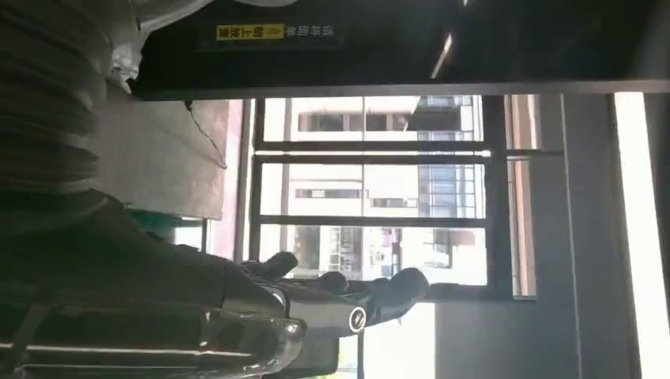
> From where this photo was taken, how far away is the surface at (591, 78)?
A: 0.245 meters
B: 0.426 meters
B: 0.426 meters
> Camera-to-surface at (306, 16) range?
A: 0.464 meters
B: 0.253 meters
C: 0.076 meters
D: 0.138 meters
A: 0.464 meters
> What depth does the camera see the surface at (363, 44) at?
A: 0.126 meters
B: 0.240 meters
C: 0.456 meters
C: 0.456 meters
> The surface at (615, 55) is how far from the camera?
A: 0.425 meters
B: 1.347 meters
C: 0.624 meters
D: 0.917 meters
A: 0.425 meters
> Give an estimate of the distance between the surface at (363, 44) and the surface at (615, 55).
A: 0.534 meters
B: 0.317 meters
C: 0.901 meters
B: 0.317 meters
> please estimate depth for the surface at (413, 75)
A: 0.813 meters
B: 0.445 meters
B: 0.445 meters
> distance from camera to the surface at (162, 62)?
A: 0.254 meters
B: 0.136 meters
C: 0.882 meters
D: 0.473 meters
D: 0.473 meters
